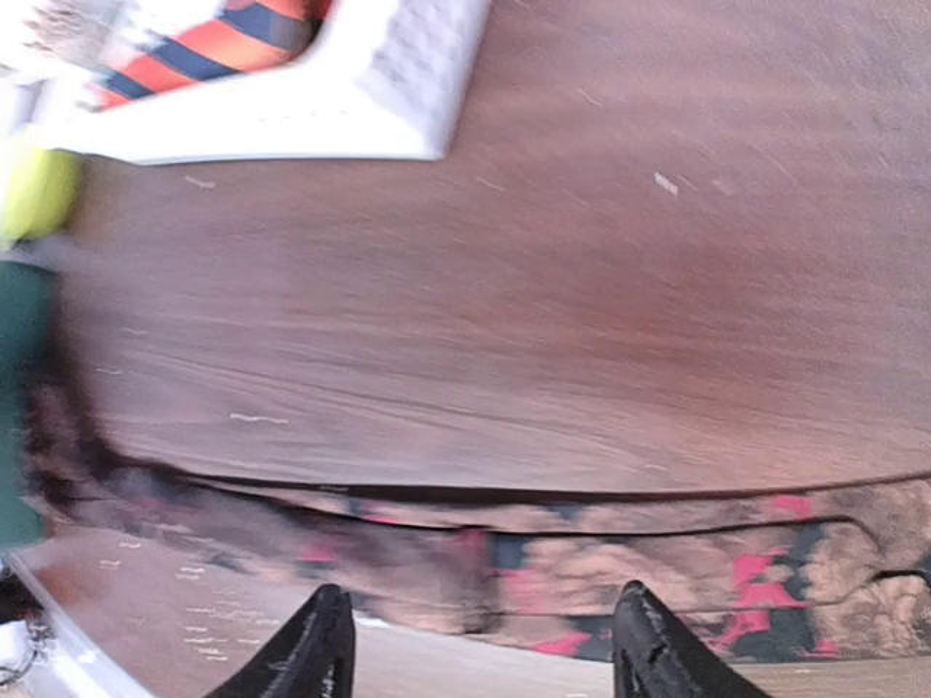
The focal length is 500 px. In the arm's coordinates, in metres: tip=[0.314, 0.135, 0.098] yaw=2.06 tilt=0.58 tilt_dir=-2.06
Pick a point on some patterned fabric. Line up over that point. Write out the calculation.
Patterned fabric: at (816, 575)
Spot straight below the gripper: (566, 499)
Gap right in the picture: about 0.102 m
Gap up in the picture: about -0.033 m
Picture right, in the arm's axes = (cos(yaw), sin(yaw)) = (cos(2.06), sin(2.06)) = (-0.470, 0.883)
Picture up, in the arm's axes = (-sin(yaw), cos(yaw)) = (-0.883, -0.470)
Move = gap right * picture right + gap up * picture up = 0.102 * (-0.470, 0.883) + (-0.033) * (-0.883, -0.470) = (-0.019, 0.106) m
Goal = tip + move = (0.314, 0.135) + (-0.019, 0.106) = (0.295, 0.241) m
Length of the move = sqrt((-0.019)^2 + 0.106^2) = 0.108 m
Lined up before the move (within 0.02 m)? 0.108 >= 0.02, so no
